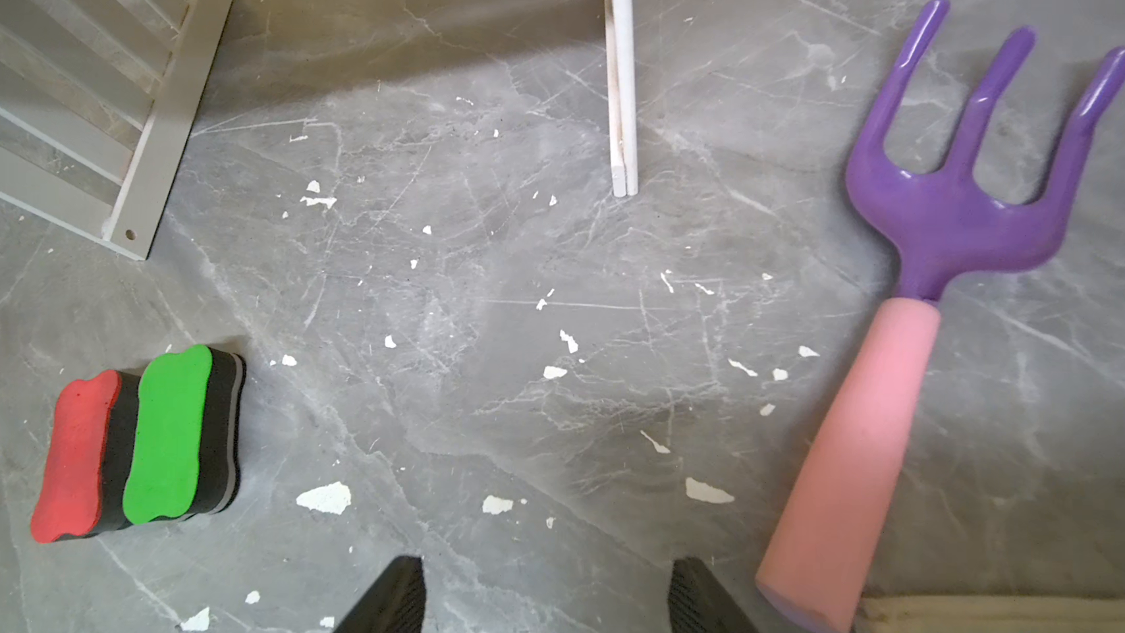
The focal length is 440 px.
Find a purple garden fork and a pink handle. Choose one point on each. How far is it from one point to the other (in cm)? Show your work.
Purple garden fork: pixel (953, 230), depth ≈ 15.8 cm
Pink handle: pixel (812, 574), depth ≈ 13.0 cm
Offset in the image plane ≈ 12.1 cm
Depth offset = 15.8 - 13.0 = 2.8 cm
Straight-line distance = √(offset in the image plane² + depth offset²) = √(12.1² + 2.8²) = 12.4 cm
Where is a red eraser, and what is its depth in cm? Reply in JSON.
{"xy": [97, 409], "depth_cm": 21.1}
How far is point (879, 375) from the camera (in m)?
0.14
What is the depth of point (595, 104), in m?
0.23
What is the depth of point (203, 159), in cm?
28.2
